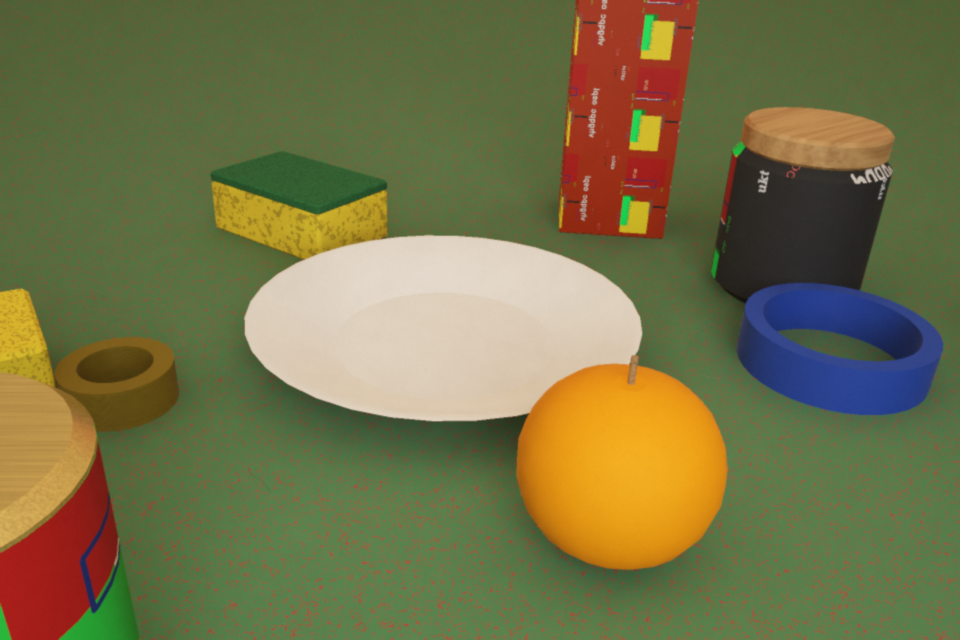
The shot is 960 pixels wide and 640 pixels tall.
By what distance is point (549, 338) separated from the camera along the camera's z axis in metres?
0.44

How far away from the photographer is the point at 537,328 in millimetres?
452

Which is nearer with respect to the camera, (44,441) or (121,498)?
(44,441)

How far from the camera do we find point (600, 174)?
56.4 cm

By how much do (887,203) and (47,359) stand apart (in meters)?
0.60

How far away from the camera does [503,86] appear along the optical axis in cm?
98.2

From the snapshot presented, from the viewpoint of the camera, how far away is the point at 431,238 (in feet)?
1.68

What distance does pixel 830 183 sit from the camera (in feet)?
1.45

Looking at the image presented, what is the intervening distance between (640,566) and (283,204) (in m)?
0.33

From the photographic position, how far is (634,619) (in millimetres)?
282

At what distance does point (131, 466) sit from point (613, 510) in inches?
7.81

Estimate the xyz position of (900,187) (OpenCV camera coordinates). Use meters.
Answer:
(0.349, -0.110, 0.704)

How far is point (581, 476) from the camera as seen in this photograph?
269 mm

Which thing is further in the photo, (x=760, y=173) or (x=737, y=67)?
(x=737, y=67)

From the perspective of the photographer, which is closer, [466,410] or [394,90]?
[466,410]

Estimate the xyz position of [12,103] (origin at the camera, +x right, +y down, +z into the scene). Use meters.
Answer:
(-0.460, -0.213, 0.833)

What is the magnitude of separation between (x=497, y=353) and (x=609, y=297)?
2.83 inches
